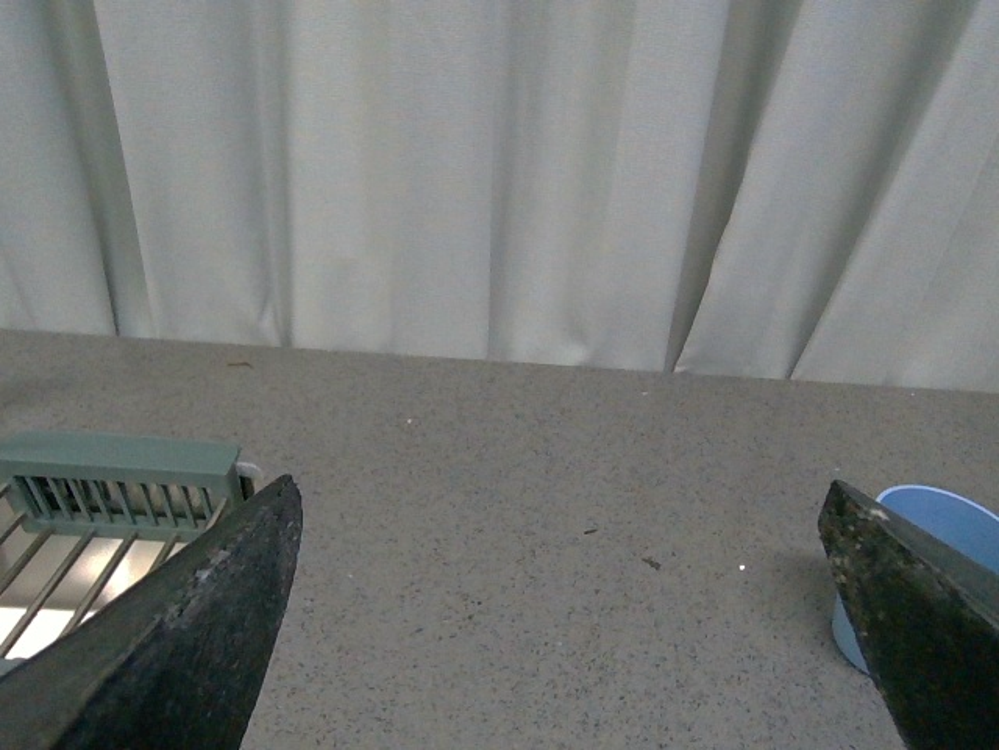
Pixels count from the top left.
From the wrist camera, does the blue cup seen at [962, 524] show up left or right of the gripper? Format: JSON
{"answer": "right"}
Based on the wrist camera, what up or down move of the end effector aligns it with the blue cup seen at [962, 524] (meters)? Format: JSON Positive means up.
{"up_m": -0.192}
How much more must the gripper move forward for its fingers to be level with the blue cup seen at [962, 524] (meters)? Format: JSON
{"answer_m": 0.205}
